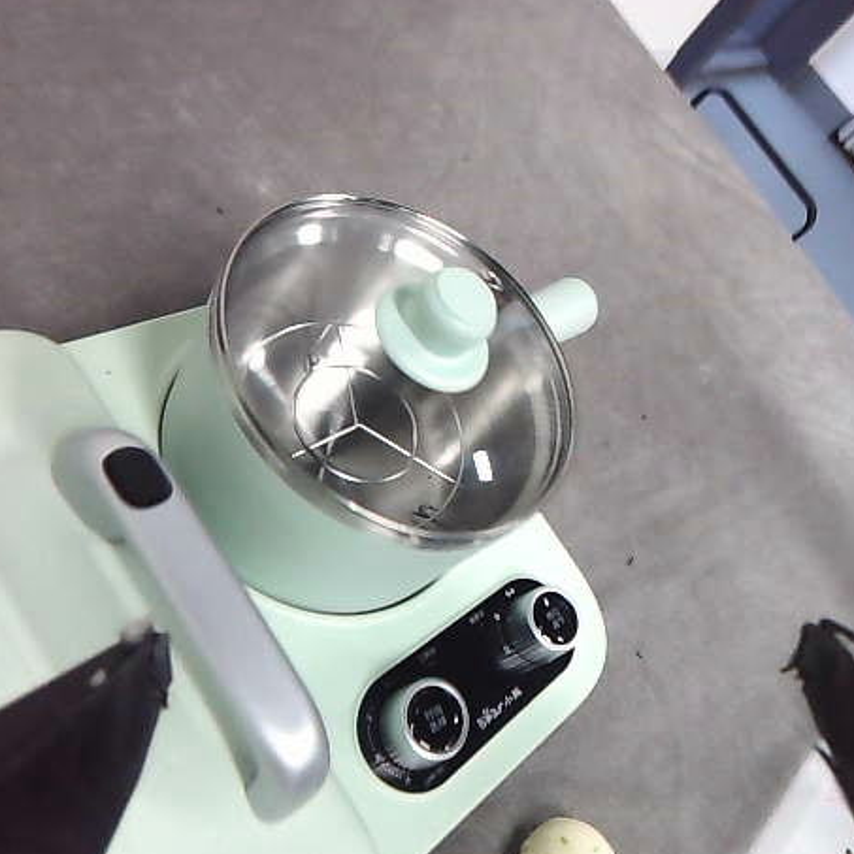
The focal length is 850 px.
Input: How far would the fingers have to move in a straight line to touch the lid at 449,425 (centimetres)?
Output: 25 centimetres.
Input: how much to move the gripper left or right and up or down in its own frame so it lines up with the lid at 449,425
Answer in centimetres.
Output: Left: 2 centimetres, down: 5 centimetres.
